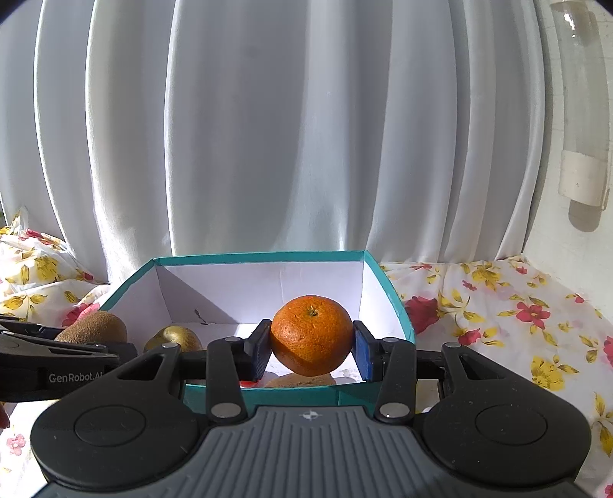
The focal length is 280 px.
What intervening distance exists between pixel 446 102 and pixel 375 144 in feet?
0.485

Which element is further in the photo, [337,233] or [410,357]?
[337,233]

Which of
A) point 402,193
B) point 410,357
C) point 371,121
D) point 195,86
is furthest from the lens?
point 402,193

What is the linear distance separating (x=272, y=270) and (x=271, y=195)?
158 millimetres

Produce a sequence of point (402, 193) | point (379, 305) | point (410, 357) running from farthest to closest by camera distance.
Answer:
1. point (402, 193)
2. point (379, 305)
3. point (410, 357)

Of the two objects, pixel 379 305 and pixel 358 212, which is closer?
pixel 379 305

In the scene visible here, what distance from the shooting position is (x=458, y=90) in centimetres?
37.7

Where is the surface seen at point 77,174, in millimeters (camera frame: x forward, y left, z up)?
(406, 458, 165)

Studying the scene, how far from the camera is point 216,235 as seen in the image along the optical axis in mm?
476

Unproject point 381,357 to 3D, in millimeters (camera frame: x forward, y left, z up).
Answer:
(98, -26, -36)

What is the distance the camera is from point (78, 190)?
1.379 feet

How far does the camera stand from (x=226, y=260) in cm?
35.5

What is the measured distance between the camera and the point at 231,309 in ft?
1.262

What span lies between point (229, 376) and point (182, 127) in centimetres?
41.4

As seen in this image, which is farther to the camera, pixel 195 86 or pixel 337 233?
pixel 337 233

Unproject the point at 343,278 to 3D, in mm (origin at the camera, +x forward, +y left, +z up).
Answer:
(363, -42, -25)

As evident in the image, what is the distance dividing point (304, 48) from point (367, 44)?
0.102 metres

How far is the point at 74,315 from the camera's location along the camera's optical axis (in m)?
0.392

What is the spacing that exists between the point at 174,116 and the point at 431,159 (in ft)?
1.375

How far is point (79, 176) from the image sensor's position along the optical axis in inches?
16.12

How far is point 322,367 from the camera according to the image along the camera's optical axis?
0.122 metres

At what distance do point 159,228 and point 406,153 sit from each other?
44.5cm

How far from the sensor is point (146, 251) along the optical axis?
46.9cm
